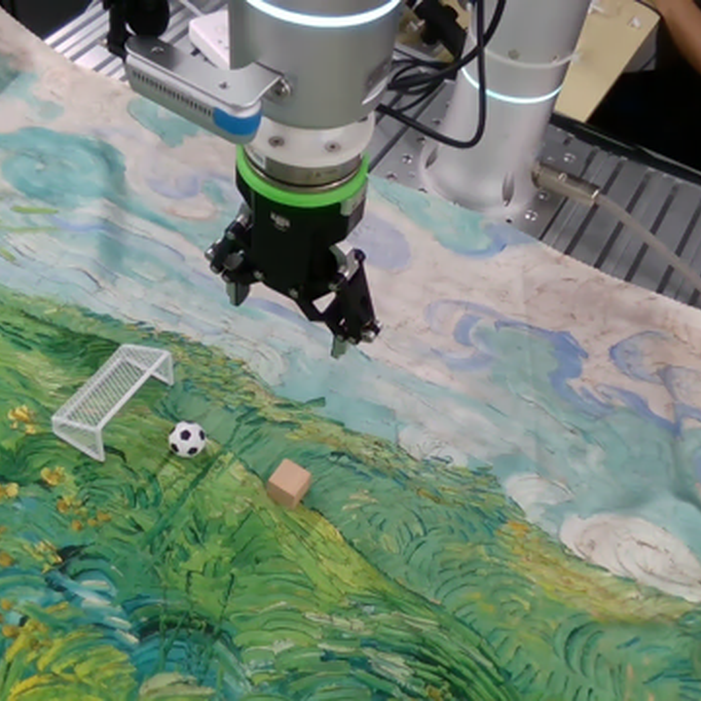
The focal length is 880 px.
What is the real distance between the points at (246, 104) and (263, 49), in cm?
4.8
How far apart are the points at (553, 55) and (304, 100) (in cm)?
56.7
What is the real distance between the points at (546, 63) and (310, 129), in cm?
55.5
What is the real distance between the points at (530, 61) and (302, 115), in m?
0.549
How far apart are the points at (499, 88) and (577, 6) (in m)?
0.122
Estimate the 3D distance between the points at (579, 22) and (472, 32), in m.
0.121
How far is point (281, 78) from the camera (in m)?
0.497
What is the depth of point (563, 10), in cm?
93.4
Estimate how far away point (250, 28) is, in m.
0.485
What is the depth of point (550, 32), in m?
0.952
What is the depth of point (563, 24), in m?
0.949
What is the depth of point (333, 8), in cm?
45.8
